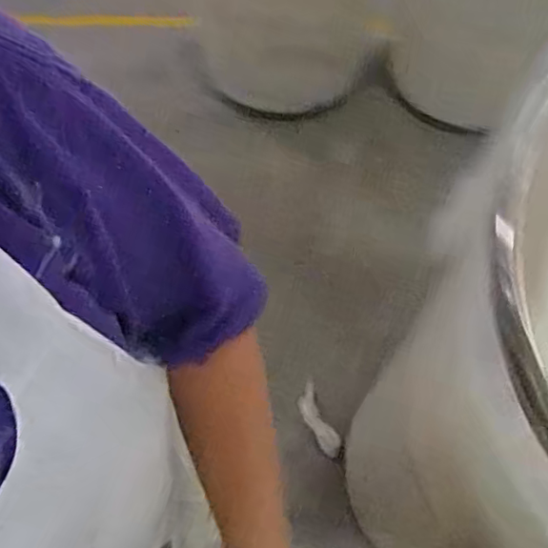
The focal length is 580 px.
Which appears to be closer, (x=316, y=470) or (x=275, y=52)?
(x=316, y=470)

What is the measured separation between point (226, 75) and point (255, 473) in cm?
146.2

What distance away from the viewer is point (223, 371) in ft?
1.28

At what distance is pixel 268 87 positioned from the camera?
5.362ft

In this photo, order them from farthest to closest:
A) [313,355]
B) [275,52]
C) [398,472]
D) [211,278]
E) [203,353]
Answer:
[275,52] > [313,355] > [398,472] > [203,353] > [211,278]

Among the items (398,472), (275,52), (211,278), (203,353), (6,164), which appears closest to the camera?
(6,164)

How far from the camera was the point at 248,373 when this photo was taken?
0.39m

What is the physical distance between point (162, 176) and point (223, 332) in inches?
4.27

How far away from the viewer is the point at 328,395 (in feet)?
4.46

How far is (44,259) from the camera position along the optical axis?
0.23 meters

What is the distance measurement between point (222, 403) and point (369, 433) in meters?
0.98

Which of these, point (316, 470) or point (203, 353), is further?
point (316, 470)

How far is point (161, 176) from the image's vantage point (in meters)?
0.29

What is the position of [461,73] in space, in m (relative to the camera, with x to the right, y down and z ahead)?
(0.457, -0.485, 1.422)

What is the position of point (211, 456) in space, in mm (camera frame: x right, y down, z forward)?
(-42, 123, 384)

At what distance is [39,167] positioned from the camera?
22.7 cm

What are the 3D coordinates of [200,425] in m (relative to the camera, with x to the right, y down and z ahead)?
(-0.050, 0.103, 0.389)

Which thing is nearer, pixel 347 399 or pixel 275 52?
pixel 347 399

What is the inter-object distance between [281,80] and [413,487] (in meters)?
1.09

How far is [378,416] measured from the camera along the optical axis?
128.8 cm

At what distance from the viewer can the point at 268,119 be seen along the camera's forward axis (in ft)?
5.45

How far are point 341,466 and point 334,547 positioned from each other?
0.18 meters

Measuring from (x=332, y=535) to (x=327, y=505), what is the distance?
6.4 centimetres
